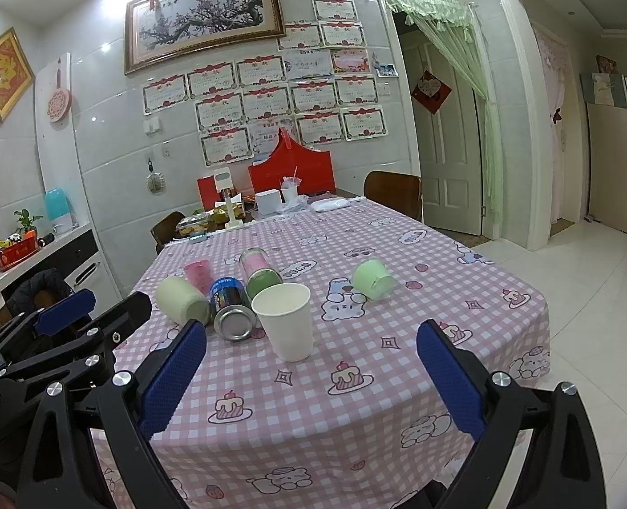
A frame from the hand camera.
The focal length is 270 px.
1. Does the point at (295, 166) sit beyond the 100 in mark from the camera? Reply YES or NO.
NO.
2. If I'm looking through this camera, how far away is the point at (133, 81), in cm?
Approx. 109.3 cm.
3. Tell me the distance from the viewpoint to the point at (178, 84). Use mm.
Approx. 1184 mm.
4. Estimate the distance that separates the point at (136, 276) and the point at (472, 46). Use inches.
Approx. 118.5 in.
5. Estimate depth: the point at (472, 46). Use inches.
Approx. 56.1 in.
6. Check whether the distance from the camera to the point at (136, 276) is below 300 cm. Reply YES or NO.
YES.
